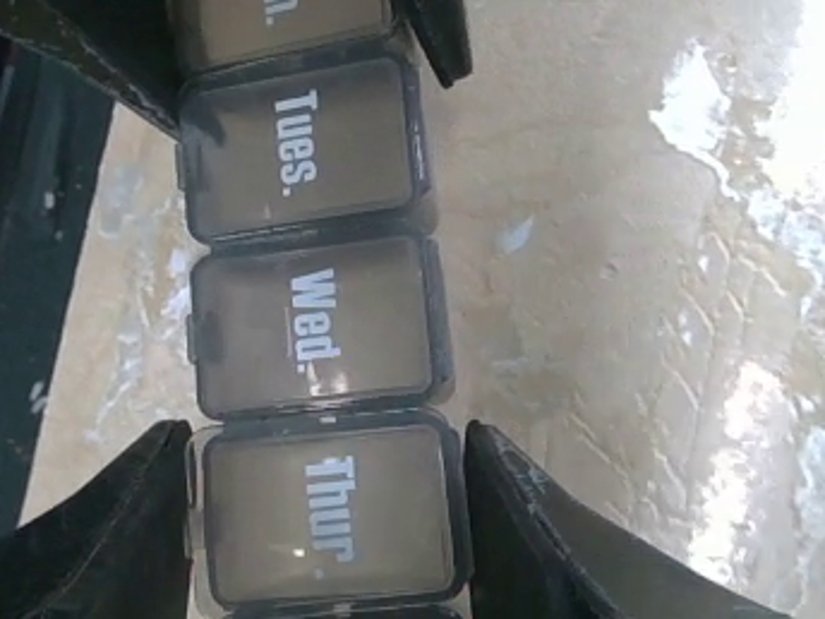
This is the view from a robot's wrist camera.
- measured fingertip distance to the lid at pixel <324, 327>: 0.8 inches
